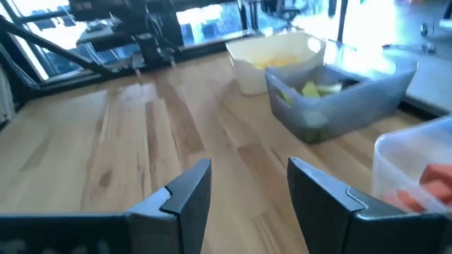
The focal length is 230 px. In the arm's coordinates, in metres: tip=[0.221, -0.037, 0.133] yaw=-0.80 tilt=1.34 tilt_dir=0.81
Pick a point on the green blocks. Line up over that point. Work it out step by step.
Green blocks: pixel (316, 89)
Spot straight below the gripper: below the picture
Gap right in the picture ~ 0.119 m
Gap up in the picture ~ 0.282 m
Picture right, in the arm's axes = (cos(yaw), sin(yaw)) = (cos(-0.80), sin(-0.80)) = (0.697, -0.717)
Picture up, in the arm's axes = (-sin(yaw), cos(yaw)) = (0.717, 0.697)
Move = gap right * picture right + gap up * picture up = 0.119 * (0.697, -0.717) + 0.282 * (0.717, 0.697) = (0.285, 0.111) m
New position = tip + move = (0.221, -0.037) + (0.285, 0.111) = (0.506, 0.074) m
Distance to move = sqrt(0.285**2 + 0.111**2) = 0.306 m
Lined up to begin with (within 0.02 m)? 0.306 >= 0.02, so no
